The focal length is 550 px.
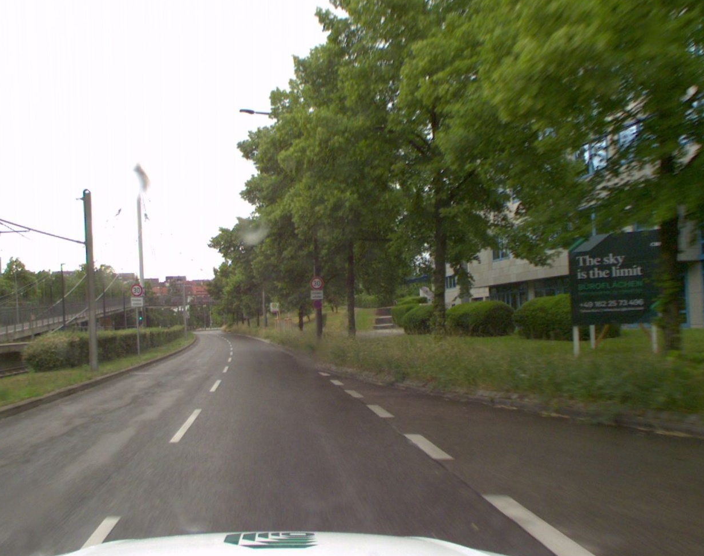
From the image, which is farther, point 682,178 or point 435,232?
point 435,232

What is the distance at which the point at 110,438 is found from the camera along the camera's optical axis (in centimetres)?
724

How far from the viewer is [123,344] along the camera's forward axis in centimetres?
2633

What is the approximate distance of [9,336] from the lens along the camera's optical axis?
2755cm

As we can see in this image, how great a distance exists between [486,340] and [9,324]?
25.6 meters

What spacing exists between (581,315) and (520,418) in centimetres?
1159

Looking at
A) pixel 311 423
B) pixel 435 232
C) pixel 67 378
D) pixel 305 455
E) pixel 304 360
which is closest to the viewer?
pixel 305 455

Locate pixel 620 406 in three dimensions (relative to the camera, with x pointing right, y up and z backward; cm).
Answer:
(391, -194, -895)

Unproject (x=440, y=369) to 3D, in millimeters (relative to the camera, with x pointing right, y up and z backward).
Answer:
(2020, -2212, -13800)

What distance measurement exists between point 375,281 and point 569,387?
2186 cm

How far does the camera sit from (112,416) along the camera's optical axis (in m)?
9.17

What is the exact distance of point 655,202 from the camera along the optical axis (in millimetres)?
9929

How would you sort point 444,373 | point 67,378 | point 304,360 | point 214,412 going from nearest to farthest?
1. point 214,412
2. point 444,373
3. point 67,378
4. point 304,360

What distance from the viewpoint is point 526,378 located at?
10.9 meters

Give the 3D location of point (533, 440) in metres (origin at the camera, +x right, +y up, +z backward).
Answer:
(2.37, -2.19, -7.85)

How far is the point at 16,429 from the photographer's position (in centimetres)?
773

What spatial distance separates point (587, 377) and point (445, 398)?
3325mm

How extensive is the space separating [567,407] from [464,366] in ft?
9.34

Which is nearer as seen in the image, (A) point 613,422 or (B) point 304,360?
(A) point 613,422

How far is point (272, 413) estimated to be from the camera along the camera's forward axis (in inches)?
385

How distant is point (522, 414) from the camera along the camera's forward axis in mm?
10161

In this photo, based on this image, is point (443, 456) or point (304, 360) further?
point (304, 360)

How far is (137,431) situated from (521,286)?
3627cm
